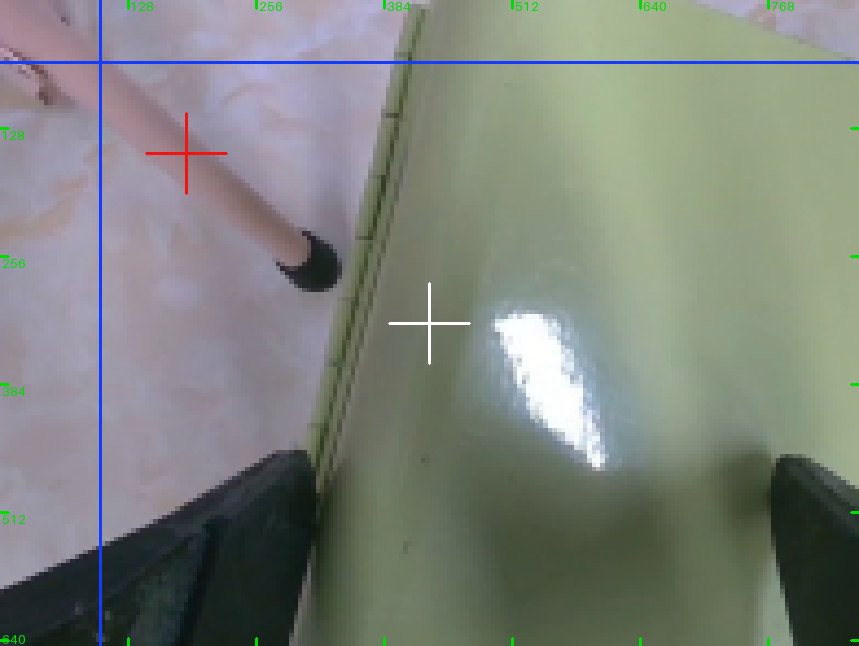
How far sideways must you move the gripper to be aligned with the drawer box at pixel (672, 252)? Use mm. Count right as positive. +23
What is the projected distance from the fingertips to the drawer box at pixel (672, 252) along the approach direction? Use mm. 27
